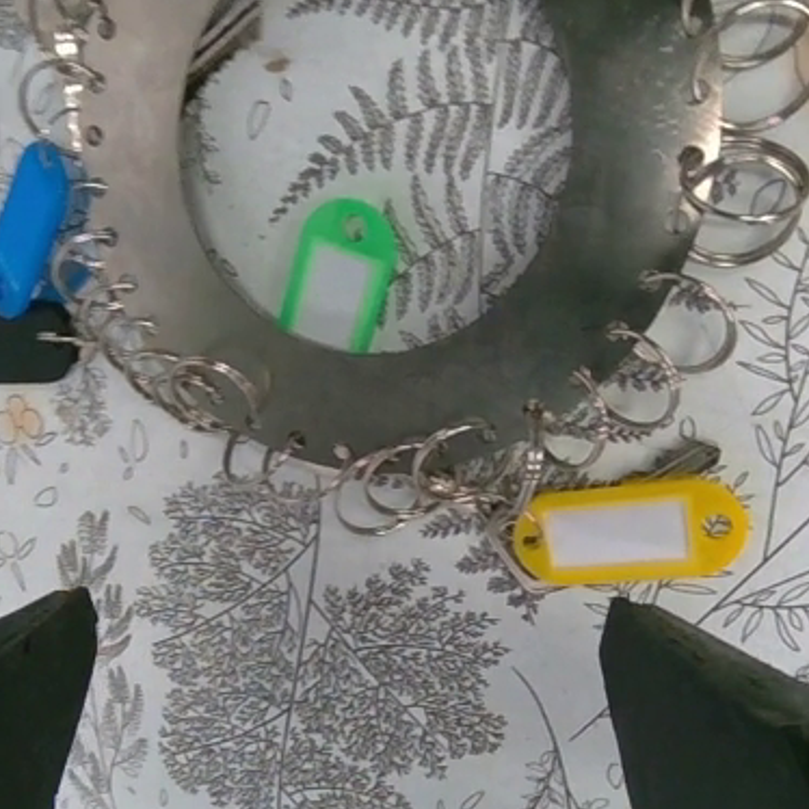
Question: Would choosing the blue tag at (35, 215) be an error if the request was for whichever of the blue tag at (35, 215) and the green tag at (347, 258) is further left in the image?
A. no
B. yes
Answer: A

Question: After a 90-degree counterclockwise rotation of the image, is the blue tag at (35, 215) positioned above or below the green tag at (347, 258)?
A. below
B. above
Answer: A

